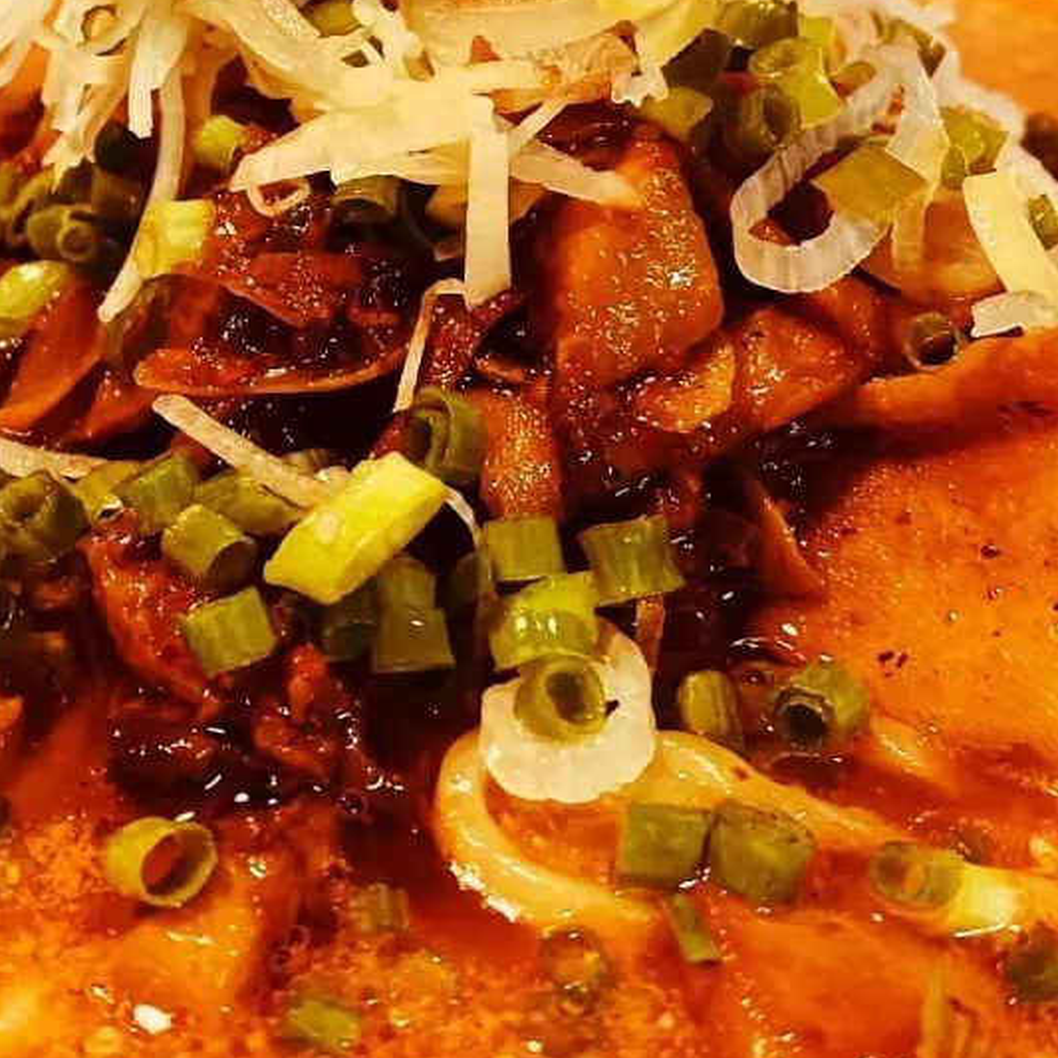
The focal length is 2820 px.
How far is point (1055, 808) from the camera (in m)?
0.180
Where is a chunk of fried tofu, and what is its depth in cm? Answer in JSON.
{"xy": [991, 534], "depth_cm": 18.2}
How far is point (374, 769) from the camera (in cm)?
18.0
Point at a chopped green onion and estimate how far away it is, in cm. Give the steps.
Position in the image: (356, 529)
Edge pixels: (276, 586), (433, 475)
Apparent size = sqrt((433 - 276)**2 + (586 - 475)**2) = 192 px
Real size ~ 1.2 cm
Distance from the camera = focal length * real size / apparent size = 2820 * 1.2 / 192 = 17.6 cm
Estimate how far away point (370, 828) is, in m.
0.179
